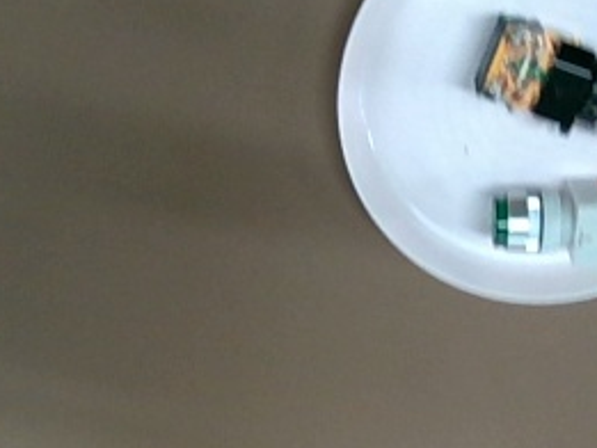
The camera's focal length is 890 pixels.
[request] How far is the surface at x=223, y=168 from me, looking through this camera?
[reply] 41.8cm
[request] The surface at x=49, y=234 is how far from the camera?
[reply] 43.9cm
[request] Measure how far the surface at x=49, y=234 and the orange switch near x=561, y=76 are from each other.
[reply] 25.1cm
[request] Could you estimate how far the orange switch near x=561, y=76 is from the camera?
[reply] 35.3cm
